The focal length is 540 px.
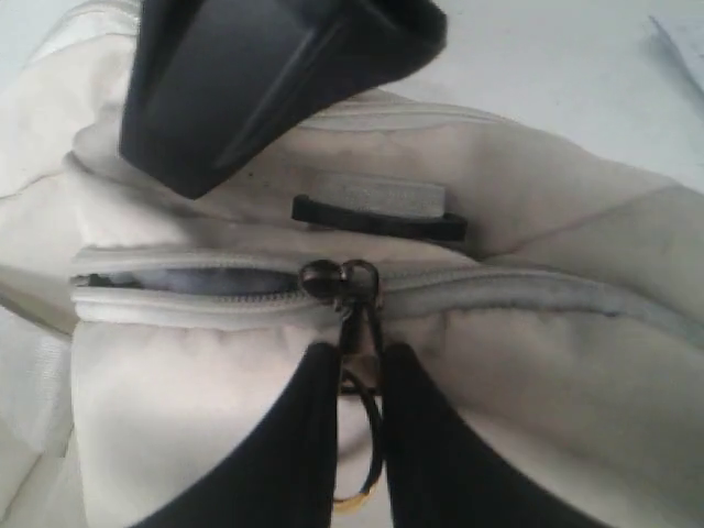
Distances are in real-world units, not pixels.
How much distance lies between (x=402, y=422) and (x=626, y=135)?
0.291 metres

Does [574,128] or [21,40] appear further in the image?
[21,40]

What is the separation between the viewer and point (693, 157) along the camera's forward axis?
304mm

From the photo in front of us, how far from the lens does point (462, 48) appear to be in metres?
0.373

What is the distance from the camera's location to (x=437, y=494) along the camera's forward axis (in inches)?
2.62

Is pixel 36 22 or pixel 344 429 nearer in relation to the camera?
pixel 344 429

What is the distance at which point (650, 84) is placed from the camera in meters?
0.337

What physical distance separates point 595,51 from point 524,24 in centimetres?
5.2

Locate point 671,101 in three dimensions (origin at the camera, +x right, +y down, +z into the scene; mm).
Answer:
(193, -83, 328)

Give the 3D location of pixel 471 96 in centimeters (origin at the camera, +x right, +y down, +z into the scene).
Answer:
(7.8, -9.1, 34.6)

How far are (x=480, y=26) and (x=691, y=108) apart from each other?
145 millimetres

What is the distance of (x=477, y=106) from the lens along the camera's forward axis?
34.1 cm

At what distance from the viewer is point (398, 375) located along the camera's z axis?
0.325ft

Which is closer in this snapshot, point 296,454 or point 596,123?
point 296,454

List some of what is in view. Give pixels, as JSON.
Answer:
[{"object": "black clip", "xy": [381, 217]}]

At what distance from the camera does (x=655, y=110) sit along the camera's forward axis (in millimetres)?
325

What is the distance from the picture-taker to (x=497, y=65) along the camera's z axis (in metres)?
0.359
